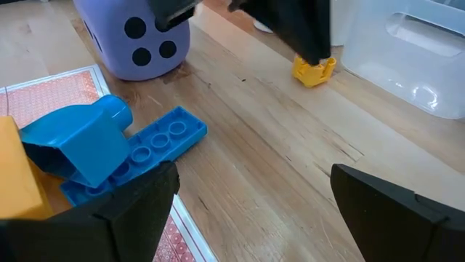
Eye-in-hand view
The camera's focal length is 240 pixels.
Prompt: If I flick the blue brick near x=109, y=145 sideways toward whichever left-or-right border of the image is closest, does it go right or left?
Response: left

Prompt: Would pushing the blue brick near x=109, y=145 toward the gripper mean moving it leftward in the camera's view?
Response: no

Prompt: If the picture were flipped upside down, would the blue brick near x=109, y=145 be above the pink-backed card near x=50, y=98?
Response: yes

